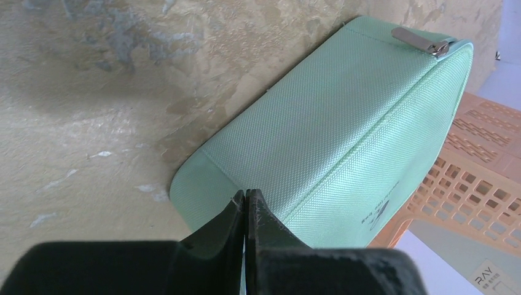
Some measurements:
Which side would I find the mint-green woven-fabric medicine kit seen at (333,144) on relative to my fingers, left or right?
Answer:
right
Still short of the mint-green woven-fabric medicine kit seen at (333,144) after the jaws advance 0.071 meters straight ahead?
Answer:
nope
